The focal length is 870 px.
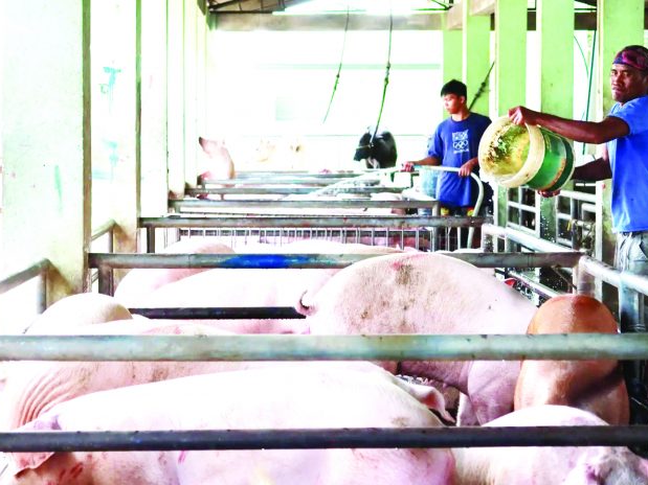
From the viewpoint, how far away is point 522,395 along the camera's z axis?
2.50 m

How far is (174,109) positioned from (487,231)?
182 inches

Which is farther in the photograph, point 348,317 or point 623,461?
point 348,317

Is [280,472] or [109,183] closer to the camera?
[280,472]

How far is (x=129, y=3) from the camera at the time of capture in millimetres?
5459

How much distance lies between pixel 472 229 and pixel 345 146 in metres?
13.7

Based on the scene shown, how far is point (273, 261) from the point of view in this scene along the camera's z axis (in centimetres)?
327

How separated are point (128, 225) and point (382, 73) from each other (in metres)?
14.8

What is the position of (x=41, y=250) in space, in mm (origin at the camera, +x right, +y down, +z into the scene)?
(-1210, 34, 3715)

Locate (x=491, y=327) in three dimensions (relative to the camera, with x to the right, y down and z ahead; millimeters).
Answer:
(604, 308, 3132)

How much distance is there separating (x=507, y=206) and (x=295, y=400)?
5348 millimetres

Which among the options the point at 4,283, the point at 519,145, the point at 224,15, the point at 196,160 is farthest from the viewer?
the point at 224,15

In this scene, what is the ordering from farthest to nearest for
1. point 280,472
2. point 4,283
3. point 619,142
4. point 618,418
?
1. point 619,142
2. point 4,283
3. point 618,418
4. point 280,472

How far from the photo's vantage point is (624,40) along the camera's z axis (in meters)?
5.46

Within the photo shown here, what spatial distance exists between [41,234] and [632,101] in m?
2.66

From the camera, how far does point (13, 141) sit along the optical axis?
370 centimetres

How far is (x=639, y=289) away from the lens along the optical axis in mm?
2482

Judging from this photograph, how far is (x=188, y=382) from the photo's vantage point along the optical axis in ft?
6.75

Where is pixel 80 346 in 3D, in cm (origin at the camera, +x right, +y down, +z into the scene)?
(-47, 20, 168)

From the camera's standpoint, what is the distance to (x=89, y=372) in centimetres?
248

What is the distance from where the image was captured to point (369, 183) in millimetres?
11821

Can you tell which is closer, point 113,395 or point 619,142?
point 113,395

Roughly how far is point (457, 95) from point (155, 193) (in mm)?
2503
